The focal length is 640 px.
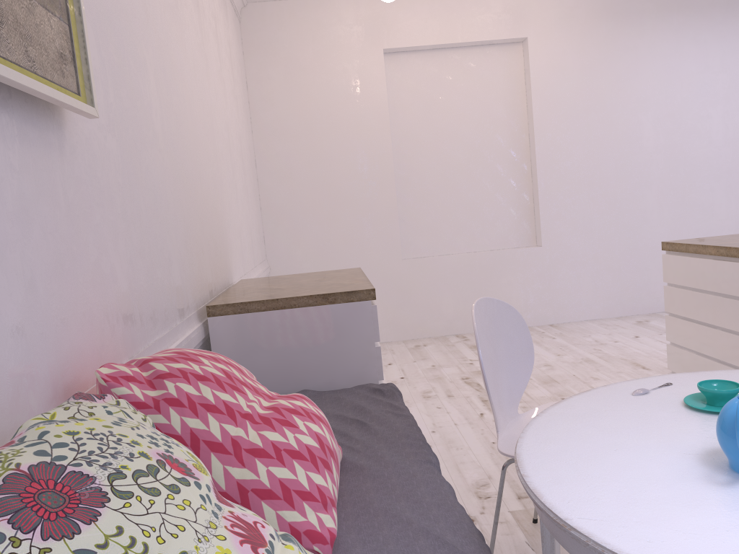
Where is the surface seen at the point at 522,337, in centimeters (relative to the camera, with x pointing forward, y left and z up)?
(211, -50, -20)

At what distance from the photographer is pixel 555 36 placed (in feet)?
17.8

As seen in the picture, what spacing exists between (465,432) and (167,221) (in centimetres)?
184

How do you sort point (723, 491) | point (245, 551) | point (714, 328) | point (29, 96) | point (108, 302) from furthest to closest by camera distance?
point (714, 328) → point (108, 302) → point (29, 96) → point (723, 491) → point (245, 551)

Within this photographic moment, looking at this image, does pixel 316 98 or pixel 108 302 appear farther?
pixel 316 98

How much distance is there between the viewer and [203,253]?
2740 mm

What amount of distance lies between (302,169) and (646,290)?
10.5ft

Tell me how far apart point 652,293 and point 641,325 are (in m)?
0.58

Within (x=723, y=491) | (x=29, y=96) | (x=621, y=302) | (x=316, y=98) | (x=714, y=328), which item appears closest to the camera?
(x=723, y=491)

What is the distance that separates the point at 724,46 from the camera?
554 centimetres

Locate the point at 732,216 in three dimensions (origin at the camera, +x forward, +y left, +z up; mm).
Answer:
(5684, -3227, 542)

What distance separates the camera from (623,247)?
18.5 feet

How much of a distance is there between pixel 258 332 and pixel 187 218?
52 cm

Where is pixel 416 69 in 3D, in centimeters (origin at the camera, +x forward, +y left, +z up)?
(551, -40, 179)

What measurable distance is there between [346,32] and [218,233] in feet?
9.40

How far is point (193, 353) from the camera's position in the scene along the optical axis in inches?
54.5

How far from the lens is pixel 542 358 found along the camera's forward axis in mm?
4522

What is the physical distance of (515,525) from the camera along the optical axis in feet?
7.37

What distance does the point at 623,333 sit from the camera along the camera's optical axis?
198 inches

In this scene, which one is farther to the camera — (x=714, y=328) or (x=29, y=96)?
(x=714, y=328)

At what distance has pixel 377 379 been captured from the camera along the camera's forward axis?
8.29 feet

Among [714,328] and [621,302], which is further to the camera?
[621,302]

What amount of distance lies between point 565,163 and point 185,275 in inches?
161
